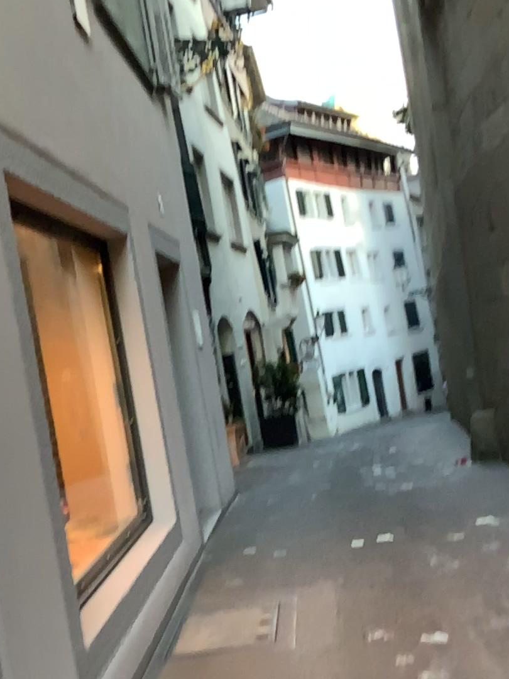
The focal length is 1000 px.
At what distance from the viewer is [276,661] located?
4033 millimetres

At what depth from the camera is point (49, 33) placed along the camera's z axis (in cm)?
452

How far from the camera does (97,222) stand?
4803 millimetres

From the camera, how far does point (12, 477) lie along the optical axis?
9.25 ft

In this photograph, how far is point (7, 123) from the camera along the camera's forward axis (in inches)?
139

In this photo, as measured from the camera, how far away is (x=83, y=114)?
4958 mm

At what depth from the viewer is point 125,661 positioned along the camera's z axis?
3.93m
